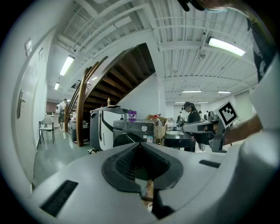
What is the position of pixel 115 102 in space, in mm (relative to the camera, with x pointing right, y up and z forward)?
(-1013, 344, 2559)

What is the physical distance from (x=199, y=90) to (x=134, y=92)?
381.3cm

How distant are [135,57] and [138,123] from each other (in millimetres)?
1638

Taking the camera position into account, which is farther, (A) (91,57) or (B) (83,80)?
(B) (83,80)

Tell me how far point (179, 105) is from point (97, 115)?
192.57 inches

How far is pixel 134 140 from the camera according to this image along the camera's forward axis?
2.357ft

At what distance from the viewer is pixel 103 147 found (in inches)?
42.22

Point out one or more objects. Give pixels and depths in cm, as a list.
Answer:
- white appliance (101, 129): 112.3 cm

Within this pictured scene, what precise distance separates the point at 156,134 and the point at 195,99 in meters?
4.66

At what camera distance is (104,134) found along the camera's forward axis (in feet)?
3.61

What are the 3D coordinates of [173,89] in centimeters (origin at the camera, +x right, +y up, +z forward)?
(202.4, 133.2, 371.9)

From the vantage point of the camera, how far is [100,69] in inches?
54.61

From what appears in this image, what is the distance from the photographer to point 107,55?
1.27 m

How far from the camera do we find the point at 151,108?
7.129ft

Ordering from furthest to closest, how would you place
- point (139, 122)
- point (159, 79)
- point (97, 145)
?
point (159, 79) → point (97, 145) → point (139, 122)

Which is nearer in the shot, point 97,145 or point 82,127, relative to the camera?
point 97,145

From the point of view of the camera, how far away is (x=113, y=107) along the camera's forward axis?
133.6 centimetres

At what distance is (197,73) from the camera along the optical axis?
2.03m
